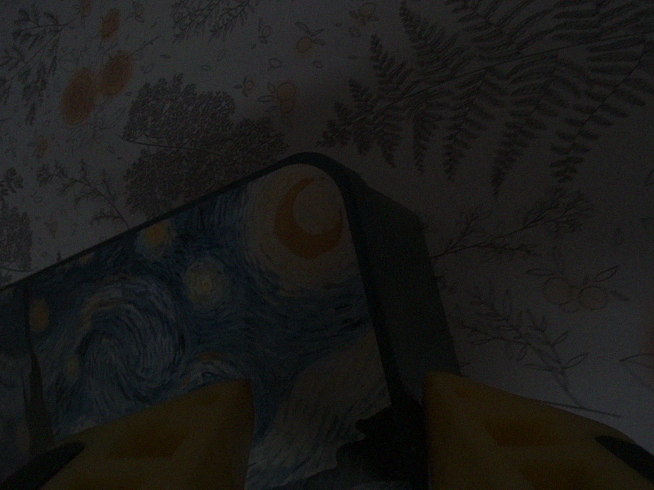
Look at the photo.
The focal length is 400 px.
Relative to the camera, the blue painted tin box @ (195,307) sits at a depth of 11.3 cm.
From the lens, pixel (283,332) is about 9.9 cm away.
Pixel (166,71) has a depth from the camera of 24.0 cm.
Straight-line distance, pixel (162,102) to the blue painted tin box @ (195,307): 17.6 cm.
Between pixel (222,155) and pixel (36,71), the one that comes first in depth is pixel (222,155).
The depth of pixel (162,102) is 24.0 cm.
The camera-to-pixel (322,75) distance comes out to 18.9 cm.
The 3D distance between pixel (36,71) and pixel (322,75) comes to 26.4 cm.
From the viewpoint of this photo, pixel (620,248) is 13.1 cm away.
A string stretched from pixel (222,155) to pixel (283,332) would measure 14.2 cm.
